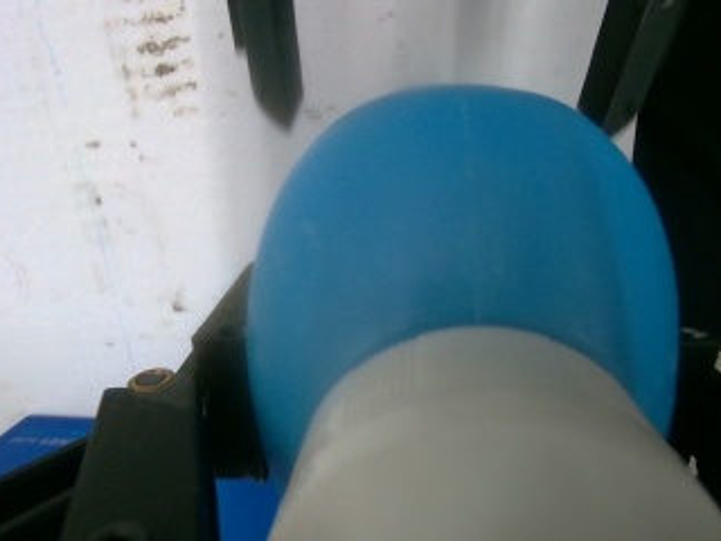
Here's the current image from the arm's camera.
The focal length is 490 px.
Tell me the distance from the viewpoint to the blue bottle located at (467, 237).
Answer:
The camera is 7.3 centimetres from the blue bottle located at (467, 237).
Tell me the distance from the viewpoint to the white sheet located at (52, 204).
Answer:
The camera is 29.3 centimetres from the white sheet located at (52, 204).
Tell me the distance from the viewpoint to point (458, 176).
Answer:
The camera is 7.5 centimetres from point (458, 176).
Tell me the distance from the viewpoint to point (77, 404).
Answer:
The camera is 34.2 centimetres from point (77, 404).
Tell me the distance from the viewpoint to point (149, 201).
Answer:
The camera is 28.4 centimetres from point (149, 201).
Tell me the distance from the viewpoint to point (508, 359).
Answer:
The camera is 6.0 centimetres from point (508, 359).
